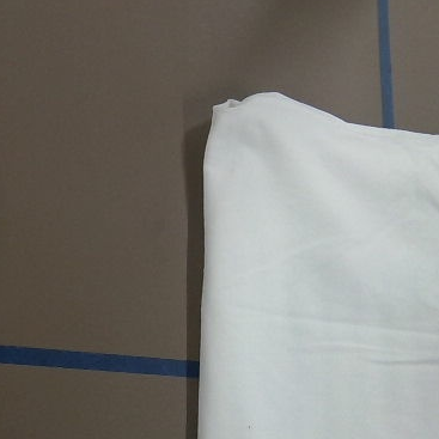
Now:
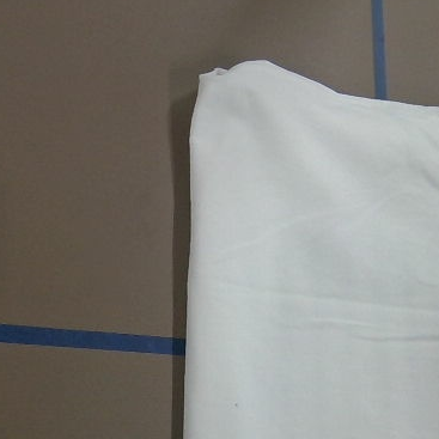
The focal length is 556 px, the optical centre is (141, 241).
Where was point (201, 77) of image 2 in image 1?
[214, 108]
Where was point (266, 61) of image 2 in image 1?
[277, 93]
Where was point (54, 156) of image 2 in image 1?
[73, 184]
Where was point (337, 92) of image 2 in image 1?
[346, 122]
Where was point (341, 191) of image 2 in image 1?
[350, 218]
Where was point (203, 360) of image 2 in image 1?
[217, 383]
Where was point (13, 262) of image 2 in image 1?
[34, 287]
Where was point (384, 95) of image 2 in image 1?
[391, 124]
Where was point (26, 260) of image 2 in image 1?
[46, 284]
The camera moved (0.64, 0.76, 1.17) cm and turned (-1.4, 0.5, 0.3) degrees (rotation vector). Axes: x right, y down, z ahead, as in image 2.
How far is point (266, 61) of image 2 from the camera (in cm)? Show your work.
In image 1: (277, 93)
Lens distortion: small
Without the rotation = (277, 93) rotated by (1.4, -0.5, -0.3) degrees = (272, 78)
Disparity in y = 78 − 61 = 17 px
Pixels from centre = 78 − 241 = -163 px
Depth = (focal length × move down − pixels from centre × move ahead) ÷ disparity = (556 × 0.76 − (-163) × 1.17) ÷ 17 = (422.56 − (-190.71)) ÷ 17 = 613.27 ÷ 17 = 36.1 cm
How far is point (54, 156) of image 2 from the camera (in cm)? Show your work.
In image 1: (73, 184)
Lens distortion: small
Without the rotation = (73, 184) rotated by (1.4, -0.5, -0.3) degrees = (68, 171)
Disparity in y = 171 − 156 = 15 px
Pixels from centre = 171 − 241 = -70 px
Depth = (focal length × move down − pixels from centre × move ahead) ÷ disparity = (556 × 0.76 − (-70) × 1.17) ÷ 15 = (422.56 − (-81.9)) ÷ 15 = 504.46 ÷ 15 = 33.6 cm
